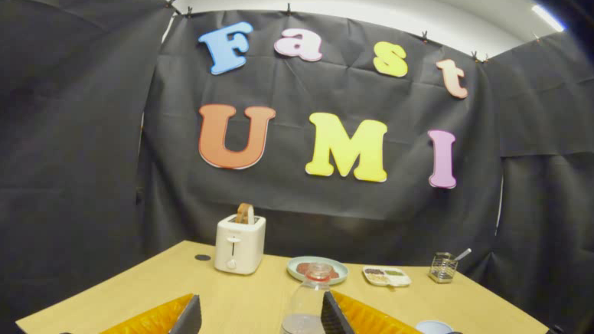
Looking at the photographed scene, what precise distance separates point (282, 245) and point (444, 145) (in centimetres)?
93.0

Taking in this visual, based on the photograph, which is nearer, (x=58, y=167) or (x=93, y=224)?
(x=58, y=167)

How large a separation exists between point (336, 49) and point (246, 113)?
0.63 m

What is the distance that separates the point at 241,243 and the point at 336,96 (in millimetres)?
829

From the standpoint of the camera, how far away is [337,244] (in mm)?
938

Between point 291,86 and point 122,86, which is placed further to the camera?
point 291,86

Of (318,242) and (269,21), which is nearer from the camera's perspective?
(318,242)

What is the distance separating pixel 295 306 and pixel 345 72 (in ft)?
3.82

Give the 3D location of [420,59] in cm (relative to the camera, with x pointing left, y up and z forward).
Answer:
(-73.3, 74.0, 120.7)

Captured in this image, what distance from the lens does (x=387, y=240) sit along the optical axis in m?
0.97

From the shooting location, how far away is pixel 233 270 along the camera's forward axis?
0.63m

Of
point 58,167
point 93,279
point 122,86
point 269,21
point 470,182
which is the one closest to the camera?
point 58,167

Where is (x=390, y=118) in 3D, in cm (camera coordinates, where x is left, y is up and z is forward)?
(-43.3, 26.7, 109.6)

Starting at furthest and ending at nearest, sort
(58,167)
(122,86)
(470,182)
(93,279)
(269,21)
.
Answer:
(269,21) → (470,182) → (122,86) → (93,279) → (58,167)

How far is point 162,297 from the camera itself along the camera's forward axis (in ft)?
1.39

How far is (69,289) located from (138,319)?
0.93 metres

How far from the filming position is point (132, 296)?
391mm

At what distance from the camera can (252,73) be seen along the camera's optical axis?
1094mm

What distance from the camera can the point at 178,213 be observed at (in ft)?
3.08

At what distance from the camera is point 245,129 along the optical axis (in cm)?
101.5

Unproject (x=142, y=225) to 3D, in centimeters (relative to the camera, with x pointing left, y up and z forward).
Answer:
(65.6, -27.0, 89.7)

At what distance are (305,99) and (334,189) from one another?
0.46 meters

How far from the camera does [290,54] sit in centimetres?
113.9
